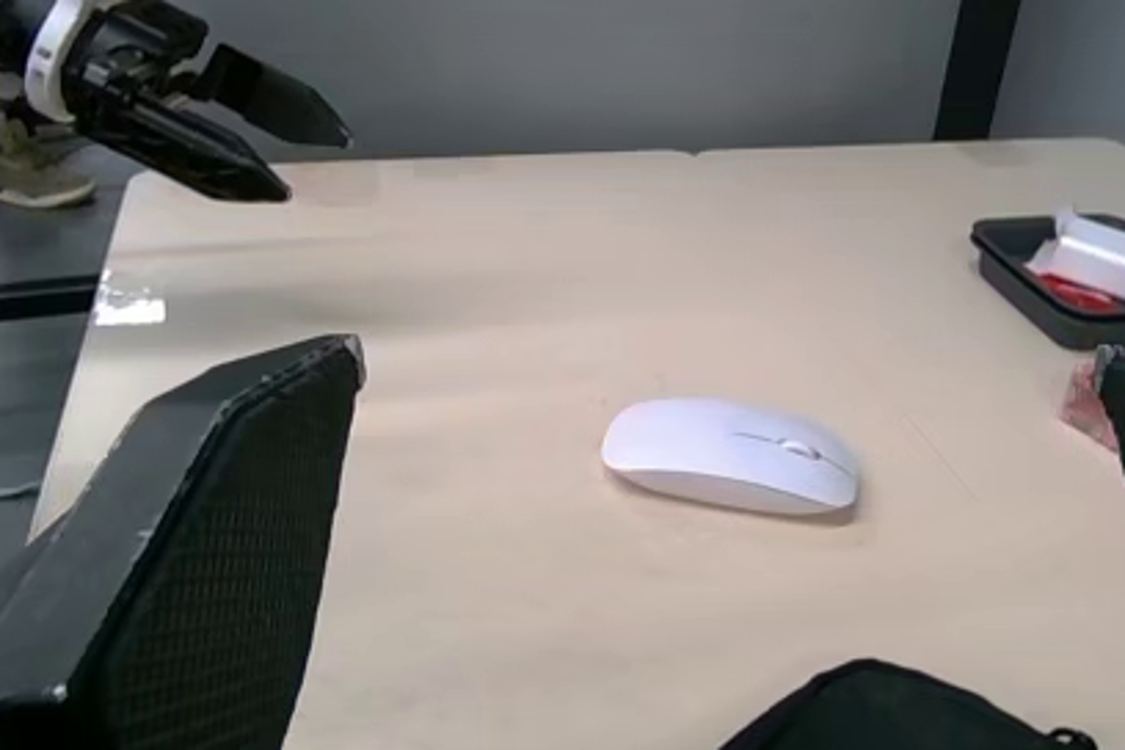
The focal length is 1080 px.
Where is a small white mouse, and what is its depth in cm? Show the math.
Location: (721, 453)
Opposite edges: (607, 433), (857, 477)
Apparent size = √((857 − 607)² + (477 − 433)²) = 254 px
Physical size ≈ 11.1 cm
Depth = focal length × physical size ÷ apparent size = 1080 × 11.1 ÷ 254 = 47.2 cm
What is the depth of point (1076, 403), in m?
0.532
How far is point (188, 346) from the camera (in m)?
0.516
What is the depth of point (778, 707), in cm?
33.2
